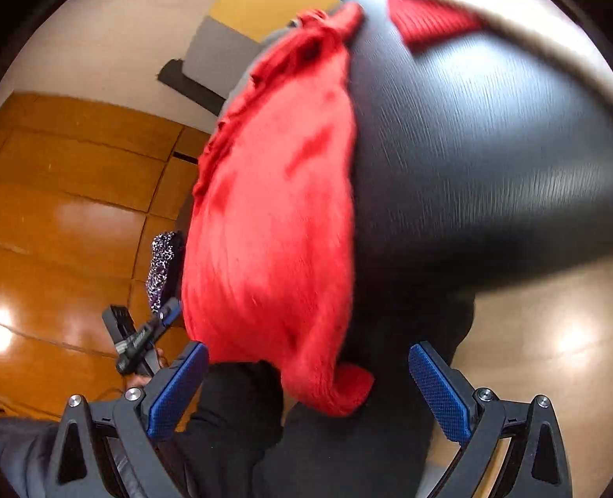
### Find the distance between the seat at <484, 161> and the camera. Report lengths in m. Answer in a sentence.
The distance between the lens and the seat at <484, 161> is 0.078 meters.

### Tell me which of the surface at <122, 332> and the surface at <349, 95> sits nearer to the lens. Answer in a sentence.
Looking at the surface at <122, 332> and the surface at <349, 95>, the camera sits closer to the surface at <349, 95>.

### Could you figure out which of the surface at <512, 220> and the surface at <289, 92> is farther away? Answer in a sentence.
Between the surface at <512, 220> and the surface at <289, 92>, the object deeper in the scene is the surface at <289, 92>.

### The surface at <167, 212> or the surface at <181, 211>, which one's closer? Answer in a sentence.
Checking the surface at <181, 211> against the surface at <167, 212>, the one with less depth is the surface at <181, 211>.

